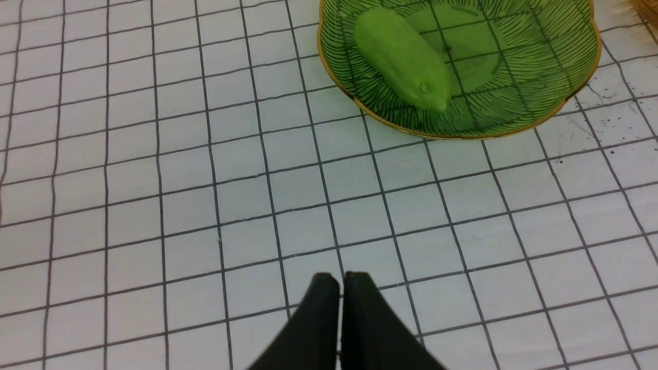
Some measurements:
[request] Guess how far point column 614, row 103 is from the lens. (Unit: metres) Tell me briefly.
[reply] I'd say 0.420 metres.
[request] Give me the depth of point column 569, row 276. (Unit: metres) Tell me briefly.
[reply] 0.362 metres, roughly.
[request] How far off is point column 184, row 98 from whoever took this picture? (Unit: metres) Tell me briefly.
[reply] 0.451 metres.
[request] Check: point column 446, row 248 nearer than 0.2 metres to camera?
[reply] No
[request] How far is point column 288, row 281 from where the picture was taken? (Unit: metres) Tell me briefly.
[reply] Depth: 0.374 metres.
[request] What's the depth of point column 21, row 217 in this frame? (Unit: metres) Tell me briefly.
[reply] Somewhere near 0.410 metres.
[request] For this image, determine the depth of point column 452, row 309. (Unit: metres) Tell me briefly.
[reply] Its depth is about 0.357 metres.
